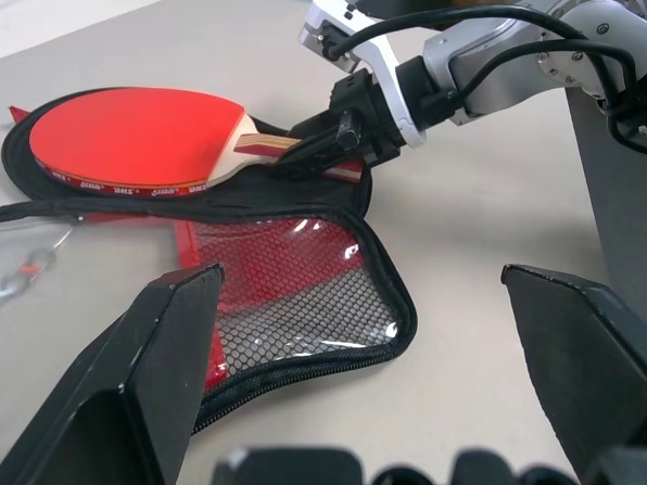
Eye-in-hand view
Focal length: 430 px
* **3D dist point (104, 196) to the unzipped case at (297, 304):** 0.156 m
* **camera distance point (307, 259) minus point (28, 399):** 0.067 m
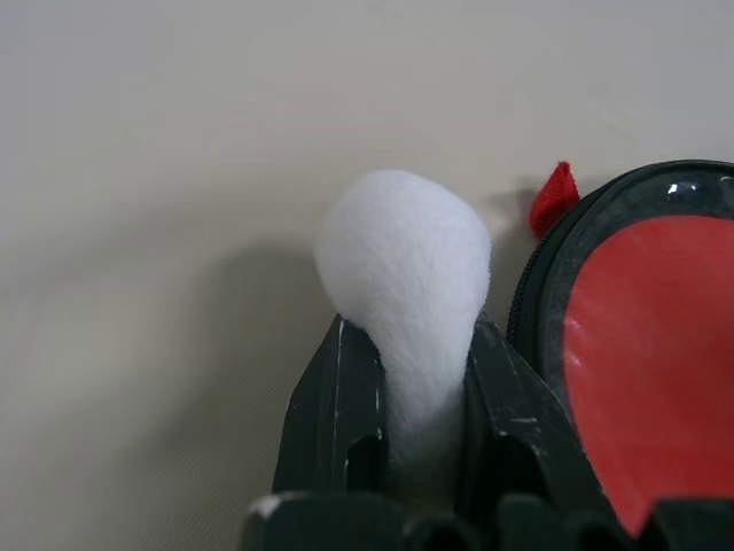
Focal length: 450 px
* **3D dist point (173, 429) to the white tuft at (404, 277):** 0.063 m
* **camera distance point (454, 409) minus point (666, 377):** -0.053 m
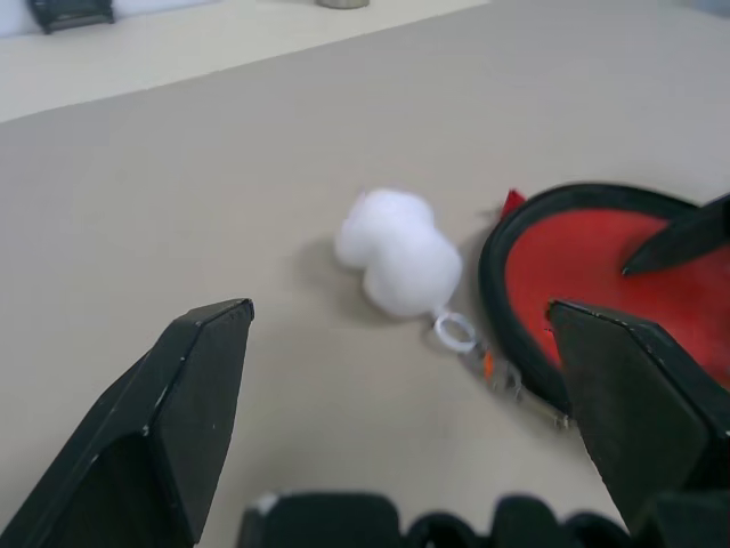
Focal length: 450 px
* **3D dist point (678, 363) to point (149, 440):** 0.077 m
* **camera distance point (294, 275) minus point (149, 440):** 0.177 m
